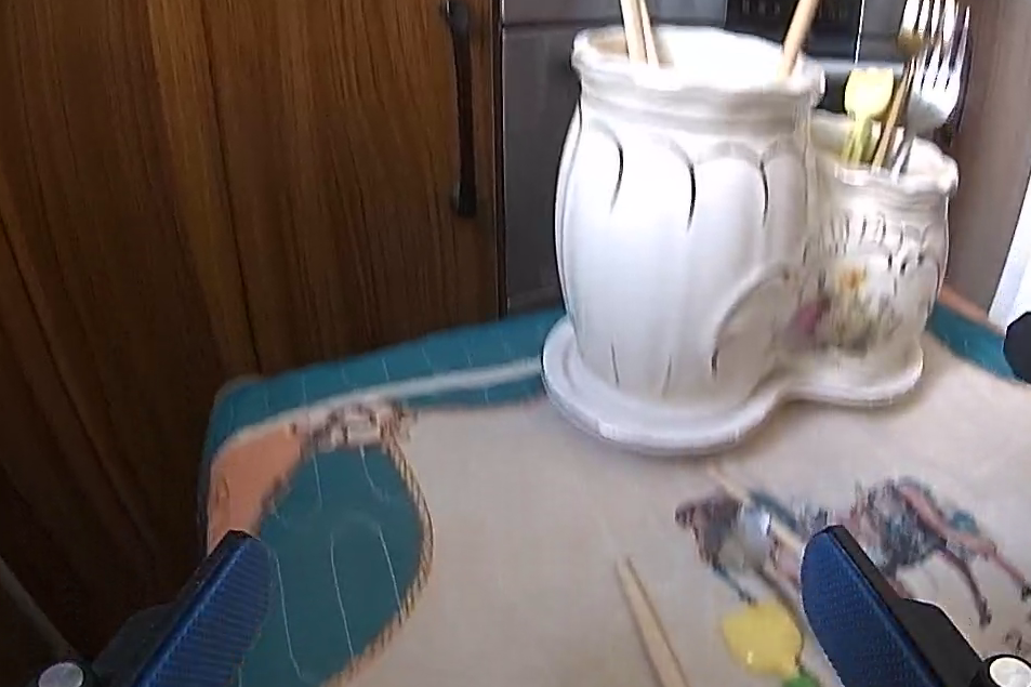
What's the actual width across the taller white ceramic jar near (685, 181)?
8.4 cm
Next, the distance between the wooden chopstick near (660, 655) and the taller white ceramic jar near (685, 181).
14.6 cm
How much distance separates the camera from the taller white ceramic jar near (685, 181)?
18.9 cm
